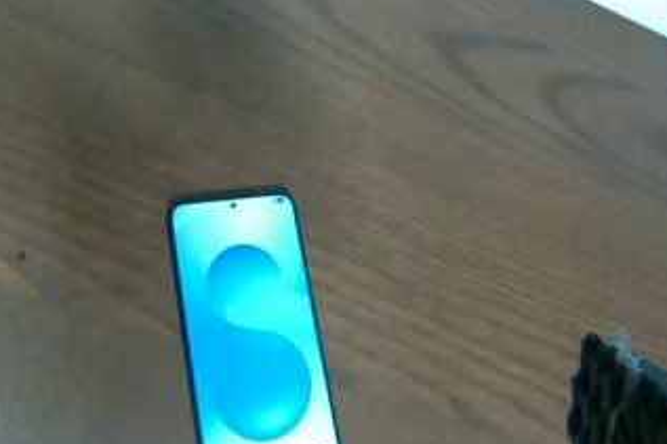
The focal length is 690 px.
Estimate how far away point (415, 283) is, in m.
0.420
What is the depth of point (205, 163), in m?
0.400
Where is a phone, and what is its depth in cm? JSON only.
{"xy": [268, 436], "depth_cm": 35.1}
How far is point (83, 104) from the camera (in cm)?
38.8
